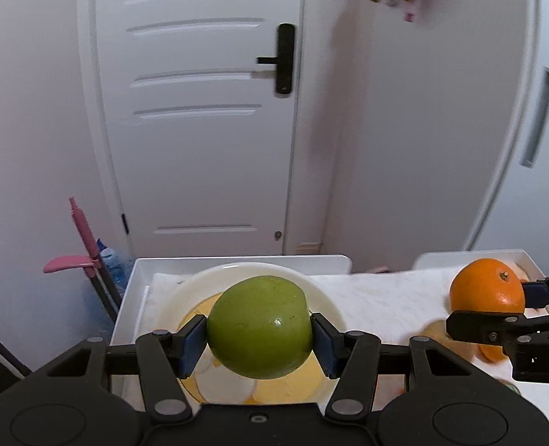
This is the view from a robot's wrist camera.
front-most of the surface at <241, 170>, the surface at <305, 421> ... the surface at <305, 421>
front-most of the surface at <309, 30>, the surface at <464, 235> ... the surface at <464, 235>
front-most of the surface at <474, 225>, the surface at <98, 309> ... the surface at <474, 225>
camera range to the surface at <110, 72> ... 903 mm
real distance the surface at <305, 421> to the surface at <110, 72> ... 1218 mm
